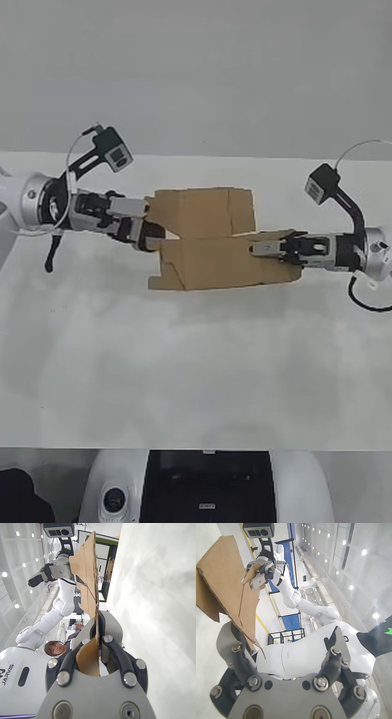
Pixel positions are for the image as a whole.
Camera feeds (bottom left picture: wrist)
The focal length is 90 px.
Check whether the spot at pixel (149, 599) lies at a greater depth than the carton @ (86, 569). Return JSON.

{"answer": true}

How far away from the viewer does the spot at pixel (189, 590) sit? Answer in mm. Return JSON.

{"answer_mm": 166}

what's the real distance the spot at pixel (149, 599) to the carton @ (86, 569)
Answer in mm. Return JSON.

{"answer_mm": 255}

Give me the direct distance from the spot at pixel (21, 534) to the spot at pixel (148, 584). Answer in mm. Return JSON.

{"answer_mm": 6758}

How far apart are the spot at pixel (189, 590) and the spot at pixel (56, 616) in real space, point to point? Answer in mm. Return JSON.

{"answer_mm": 585}

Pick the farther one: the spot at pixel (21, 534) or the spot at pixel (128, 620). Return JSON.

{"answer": "spot at pixel (21, 534)"}

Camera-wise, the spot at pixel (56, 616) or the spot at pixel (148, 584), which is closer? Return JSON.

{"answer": "spot at pixel (148, 584)"}

